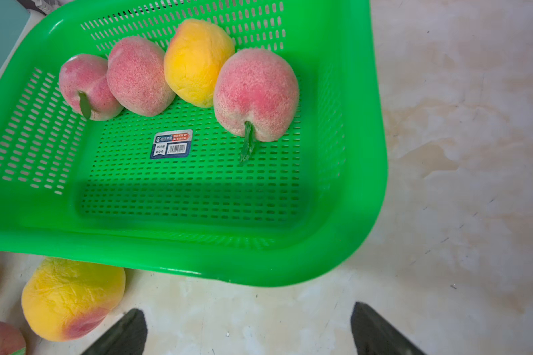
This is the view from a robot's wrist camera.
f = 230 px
If the label seen at column 171, row 143 were nudged slightly to the left from the camera's view, would the label seen at column 171, row 143 and the pink peach seen at column 82, row 73 end up further apart or closer together? Answer: Closer together
Suppose the pink peach seen at column 82, row 73 stays put and the label seen at column 171, row 143 gets nudged away from it. Seen from the camera, does the label seen at column 171, row 143 slide left or right? Answer: Right
Which side edge of the frame is the green basket seen at column 60, row 187 closest to: left or right? Answer: Left
Suppose the green basket seen at column 60, row 187 and a cup placed at the exact middle of the image trade positions. Which way does the cup travel, left or right? Answer: Left
